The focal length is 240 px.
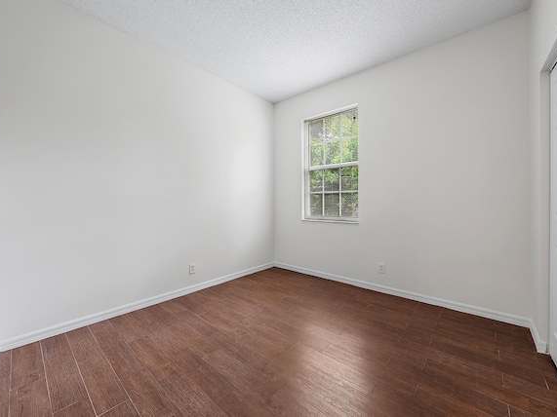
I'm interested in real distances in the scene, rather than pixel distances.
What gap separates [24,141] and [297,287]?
9.87 ft

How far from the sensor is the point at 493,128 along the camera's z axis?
2271 millimetres

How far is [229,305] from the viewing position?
269cm

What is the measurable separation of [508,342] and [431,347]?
0.64 m

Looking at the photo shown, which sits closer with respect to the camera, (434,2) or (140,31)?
(434,2)

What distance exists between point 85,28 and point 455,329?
168 inches

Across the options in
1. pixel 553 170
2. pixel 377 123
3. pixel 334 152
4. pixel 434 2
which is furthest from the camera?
pixel 334 152

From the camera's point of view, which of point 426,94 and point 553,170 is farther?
point 426,94

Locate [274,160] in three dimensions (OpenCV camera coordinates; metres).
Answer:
(-0.06, -0.83, 4.18)

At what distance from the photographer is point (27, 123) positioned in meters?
1.96

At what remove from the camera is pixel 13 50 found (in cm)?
189

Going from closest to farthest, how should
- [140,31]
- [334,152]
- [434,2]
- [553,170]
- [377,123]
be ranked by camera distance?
[553,170], [434,2], [140,31], [377,123], [334,152]

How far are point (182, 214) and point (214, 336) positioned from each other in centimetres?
149

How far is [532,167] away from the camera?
205 centimetres

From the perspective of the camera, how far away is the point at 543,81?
180cm

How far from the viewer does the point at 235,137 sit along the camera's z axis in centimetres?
358

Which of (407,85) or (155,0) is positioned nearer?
(155,0)

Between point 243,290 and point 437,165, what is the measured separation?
8.78 ft

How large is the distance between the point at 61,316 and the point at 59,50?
228cm

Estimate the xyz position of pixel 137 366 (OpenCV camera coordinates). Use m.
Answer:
(-0.97, 1.09, 1.69)

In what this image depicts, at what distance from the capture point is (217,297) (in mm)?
2904

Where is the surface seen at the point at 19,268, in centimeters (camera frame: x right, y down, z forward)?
(-202, 47, 193)

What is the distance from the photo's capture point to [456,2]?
2070 millimetres
